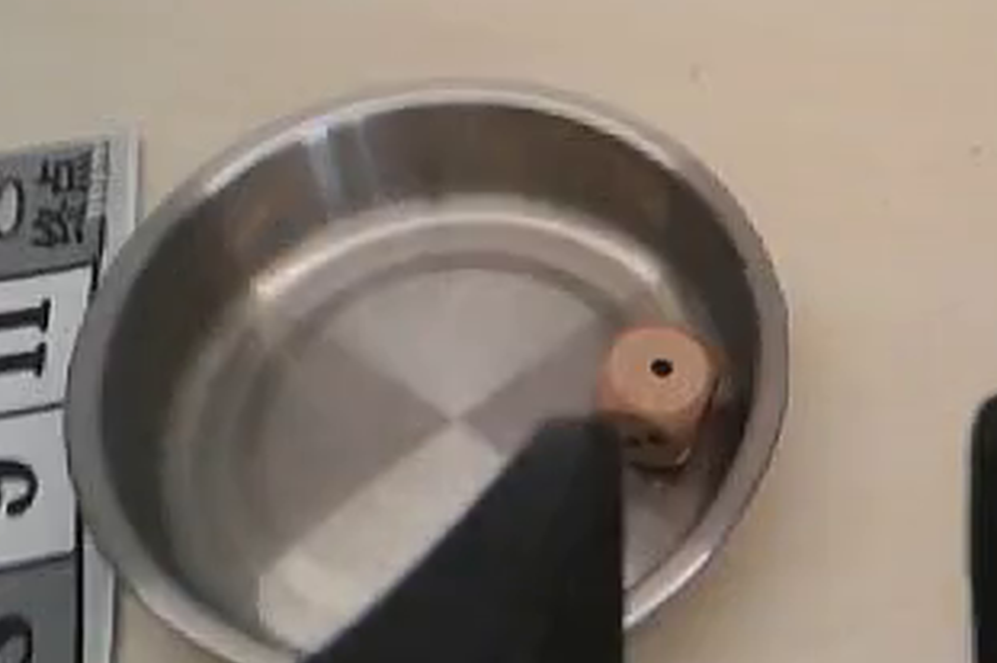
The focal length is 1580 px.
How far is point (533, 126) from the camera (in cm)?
46.5
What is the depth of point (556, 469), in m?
0.105
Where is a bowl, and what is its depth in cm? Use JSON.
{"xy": [335, 331], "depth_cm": 45.8}
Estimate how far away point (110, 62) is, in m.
0.525
